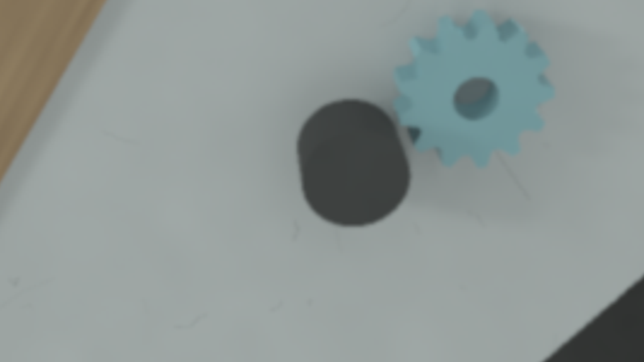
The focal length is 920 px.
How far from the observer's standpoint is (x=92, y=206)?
22.6cm

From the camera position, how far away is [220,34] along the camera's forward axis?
20.8 centimetres

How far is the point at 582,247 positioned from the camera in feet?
0.799

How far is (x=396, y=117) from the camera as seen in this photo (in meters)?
0.221

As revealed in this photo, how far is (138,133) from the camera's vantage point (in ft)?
0.714

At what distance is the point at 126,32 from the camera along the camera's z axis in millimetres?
205

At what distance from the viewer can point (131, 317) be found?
0.796 feet

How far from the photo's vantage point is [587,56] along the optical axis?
8.58 inches
